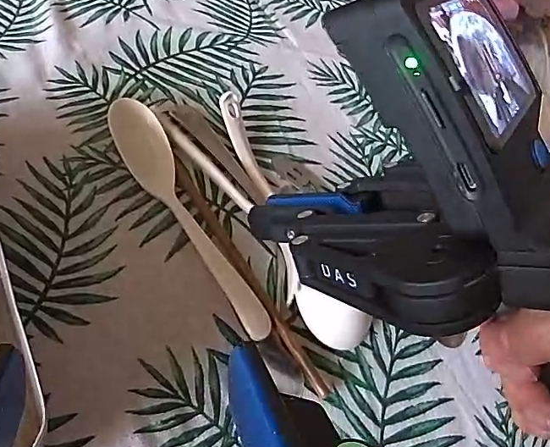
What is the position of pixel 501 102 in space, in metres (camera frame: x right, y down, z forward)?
(0.072, -0.036, 0.148)

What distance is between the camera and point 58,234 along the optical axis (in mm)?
243

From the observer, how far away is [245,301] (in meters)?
0.252

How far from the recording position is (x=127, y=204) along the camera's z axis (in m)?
0.269

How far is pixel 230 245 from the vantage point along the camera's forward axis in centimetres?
27.4

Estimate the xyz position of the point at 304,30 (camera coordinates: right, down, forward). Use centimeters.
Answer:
(3.3, -17.3, 45.1)

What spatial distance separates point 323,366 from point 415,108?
151 millimetres

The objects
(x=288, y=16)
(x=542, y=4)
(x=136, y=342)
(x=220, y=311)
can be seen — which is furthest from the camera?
(x=542, y=4)

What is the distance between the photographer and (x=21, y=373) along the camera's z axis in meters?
0.105

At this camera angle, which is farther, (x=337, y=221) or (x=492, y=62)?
(x=337, y=221)

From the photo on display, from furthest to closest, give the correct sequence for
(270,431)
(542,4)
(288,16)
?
(542,4), (288,16), (270,431)

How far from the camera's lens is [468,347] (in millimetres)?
298

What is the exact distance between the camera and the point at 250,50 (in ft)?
1.310

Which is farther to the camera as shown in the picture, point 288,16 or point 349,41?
point 288,16

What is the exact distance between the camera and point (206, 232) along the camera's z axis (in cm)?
27.7

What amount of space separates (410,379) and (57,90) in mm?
273

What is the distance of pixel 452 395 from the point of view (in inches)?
10.79

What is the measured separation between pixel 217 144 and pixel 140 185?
0.061 m

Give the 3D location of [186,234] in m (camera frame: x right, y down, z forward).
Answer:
(-0.046, 0.006, 0.267)

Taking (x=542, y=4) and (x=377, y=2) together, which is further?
(x=542, y=4)

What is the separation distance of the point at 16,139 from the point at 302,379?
205mm

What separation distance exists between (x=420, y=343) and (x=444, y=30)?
0.191 metres

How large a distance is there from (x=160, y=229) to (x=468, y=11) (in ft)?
0.602
